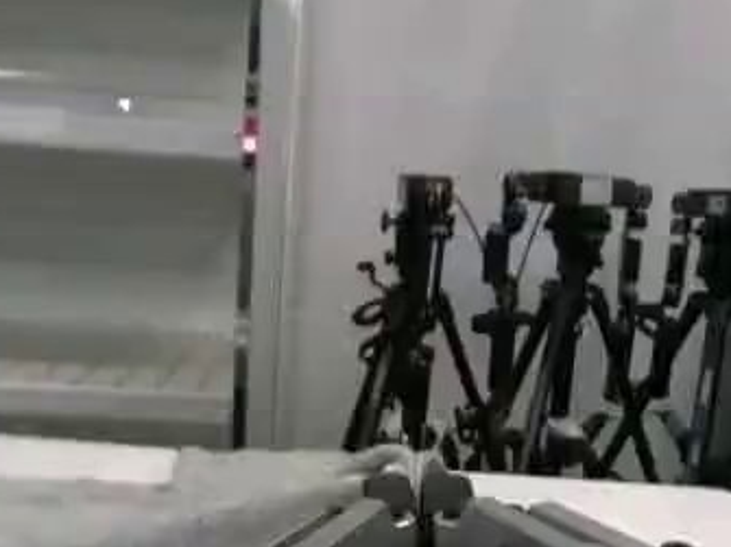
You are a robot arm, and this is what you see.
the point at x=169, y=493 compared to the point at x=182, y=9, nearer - the point at x=169, y=493
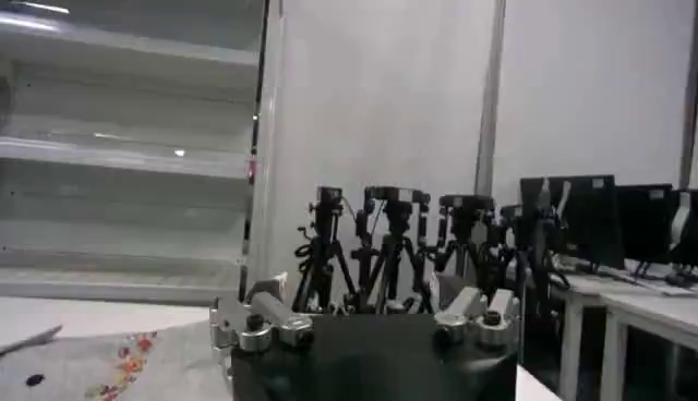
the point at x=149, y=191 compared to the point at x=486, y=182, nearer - the point at x=149, y=191
